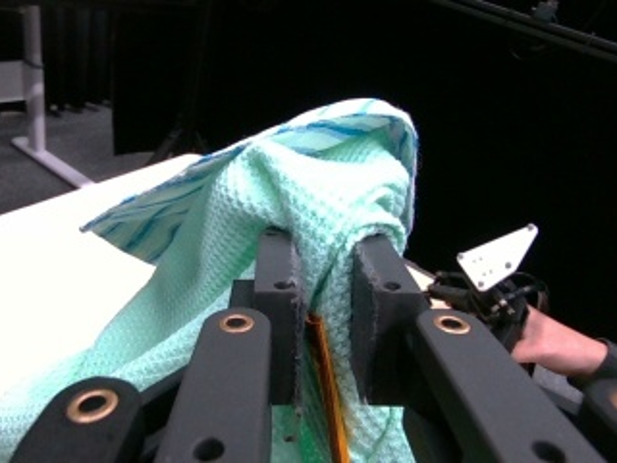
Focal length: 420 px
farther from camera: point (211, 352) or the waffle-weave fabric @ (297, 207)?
waffle-weave fabric @ (297, 207)
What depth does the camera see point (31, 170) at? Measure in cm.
169.1
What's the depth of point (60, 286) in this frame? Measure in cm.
40.3
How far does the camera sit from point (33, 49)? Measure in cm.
151.1
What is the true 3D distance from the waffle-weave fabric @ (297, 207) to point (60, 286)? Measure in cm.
39.8
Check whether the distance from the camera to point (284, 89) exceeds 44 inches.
yes
